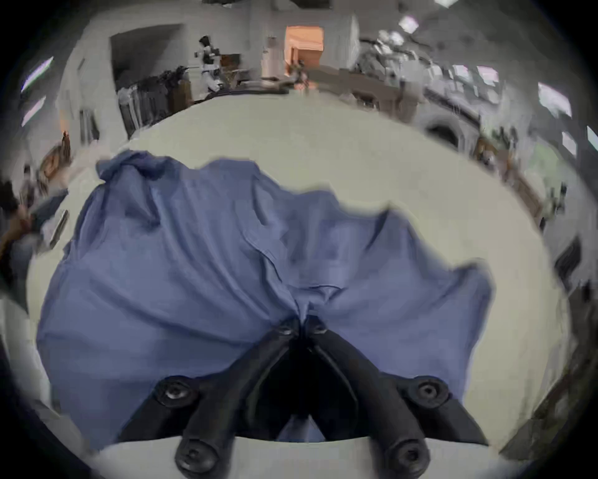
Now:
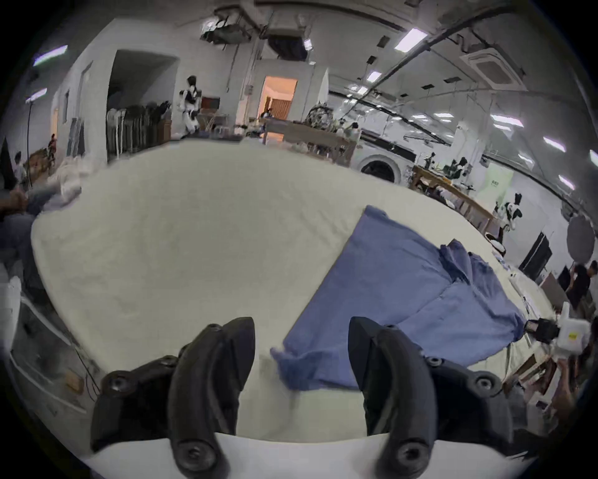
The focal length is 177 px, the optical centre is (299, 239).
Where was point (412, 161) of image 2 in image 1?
[477, 128]
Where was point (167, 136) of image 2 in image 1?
[189, 99]
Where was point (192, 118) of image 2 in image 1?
[214, 77]
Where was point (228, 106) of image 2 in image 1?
[250, 60]
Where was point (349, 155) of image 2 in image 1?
[409, 112]
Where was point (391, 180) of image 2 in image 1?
[455, 145]
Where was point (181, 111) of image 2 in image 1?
[200, 72]
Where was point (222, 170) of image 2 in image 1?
[297, 140]
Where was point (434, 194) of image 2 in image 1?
[481, 159]
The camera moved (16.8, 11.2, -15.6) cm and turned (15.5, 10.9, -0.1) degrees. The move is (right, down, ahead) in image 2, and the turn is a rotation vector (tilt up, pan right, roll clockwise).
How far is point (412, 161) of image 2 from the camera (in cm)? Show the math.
In image 1: (477, 128)
Lens distortion: too large to triangulate
Depth by eye ≈ 132.7 cm
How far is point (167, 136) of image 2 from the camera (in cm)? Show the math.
In image 1: (189, 99)
Lens distortion: too large to triangulate
Depth by eye ≈ 313.6 cm
